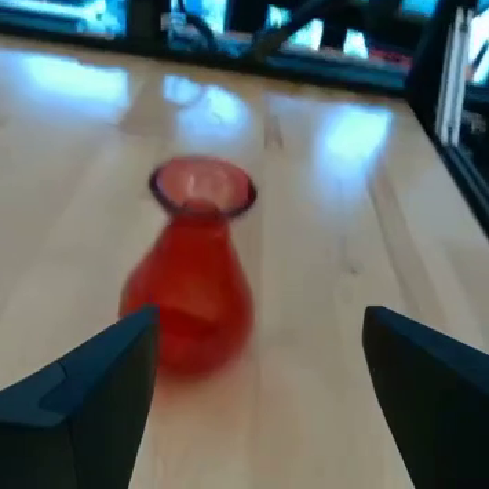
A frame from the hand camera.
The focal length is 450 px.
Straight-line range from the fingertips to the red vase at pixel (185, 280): 0.09 metres.
